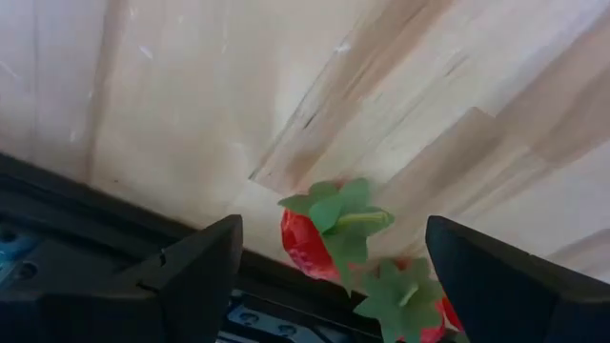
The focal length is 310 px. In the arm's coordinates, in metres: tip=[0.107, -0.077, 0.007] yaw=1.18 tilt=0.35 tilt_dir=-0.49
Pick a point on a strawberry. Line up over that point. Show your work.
Strawberry: at (307, 242)
Going straight down, the gripper lands at: (336, 228)
Offset right in the picture ≈ -0.011 m
Offset up in the picture ≈ -0.005 m
Picture right, in the arm's axes = (cos(yaw), sin(yaw)) = (cos(1.18), sin(1.18)) = (0.381, 0.925)
Picture up, in the arm's axes = (-sin(yaw), cos(yaw)) = (-0.925, 0.381)
Move = offset right * picture right + offset up * picture up = -0.011 * (0.381, 0.925) + (-0.005) * (-0.925, 0.381) = (0.000, -0.012) m
New position = tip + move = (0.107, -0.077) + (0.000, -0.012) = (0.107, -0.089) m
Length of the move = sqrt(0.000^2 + (-0.012)^2) = 0.012 m
Lined up to begin with (within 0.02 m)? 0.012 < 0.02, so yes
